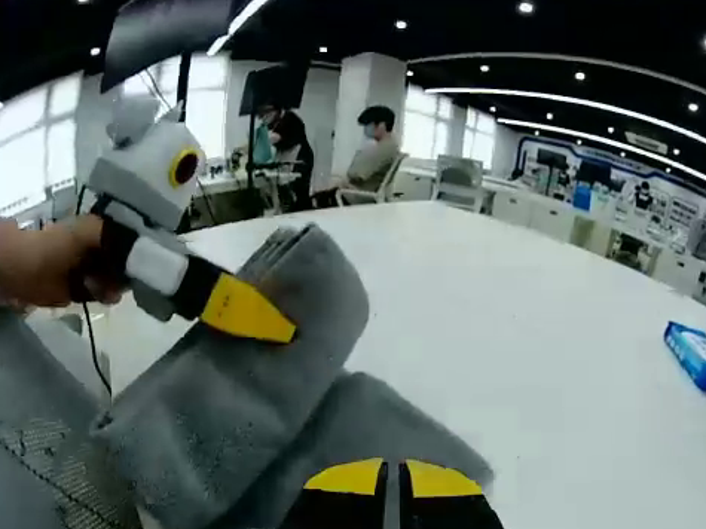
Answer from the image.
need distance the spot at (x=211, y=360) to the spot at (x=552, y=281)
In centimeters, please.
Approx. 57 cm

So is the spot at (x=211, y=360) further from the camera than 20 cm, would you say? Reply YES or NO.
NO

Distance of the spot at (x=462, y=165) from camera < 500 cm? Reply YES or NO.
YES

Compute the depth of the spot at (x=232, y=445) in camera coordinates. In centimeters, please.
Approx. 13 cm

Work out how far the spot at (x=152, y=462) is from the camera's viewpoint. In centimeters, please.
Approx. 10 cm

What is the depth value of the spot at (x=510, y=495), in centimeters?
Approx. 14 cm

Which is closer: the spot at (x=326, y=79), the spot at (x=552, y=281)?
The spot at (x=552, y=281)

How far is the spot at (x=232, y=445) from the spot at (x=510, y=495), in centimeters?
Approx. 17 cm

